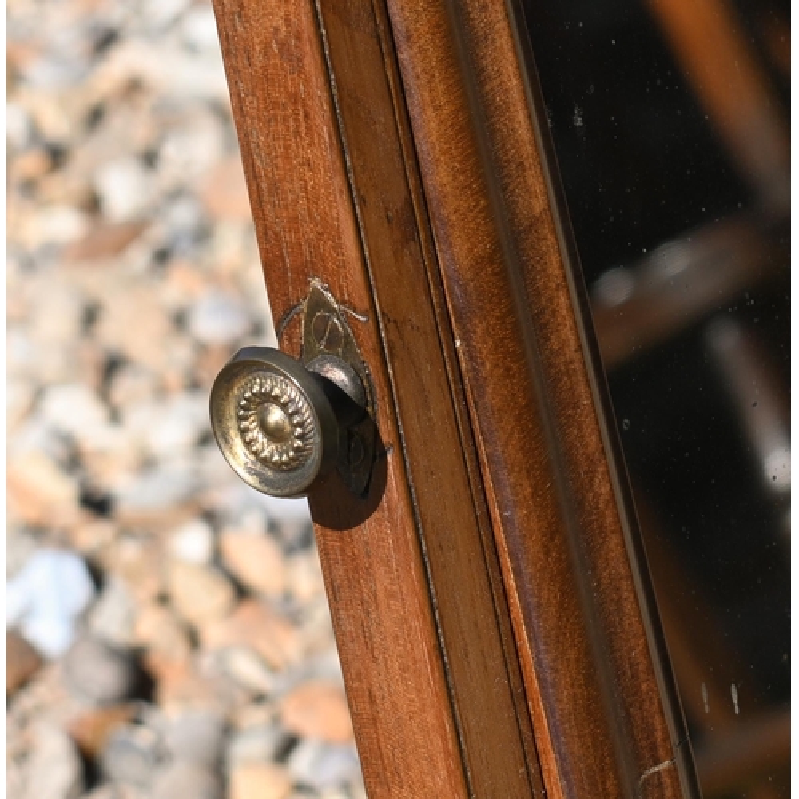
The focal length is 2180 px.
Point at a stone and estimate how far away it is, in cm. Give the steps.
Location: (50, 600)
Edges: (37, 649), (63, 550)
Apparent size = sqrt((63 - 37)**2 + (649 - 550)**2) = 102 px
True size ~ 4.0 cm
Distance = focal length * true size / apparent size = 2180 * 4.0 / 102 = 85.5 cm
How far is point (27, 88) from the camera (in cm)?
104.7
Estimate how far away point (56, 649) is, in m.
0.840
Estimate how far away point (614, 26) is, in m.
0.367
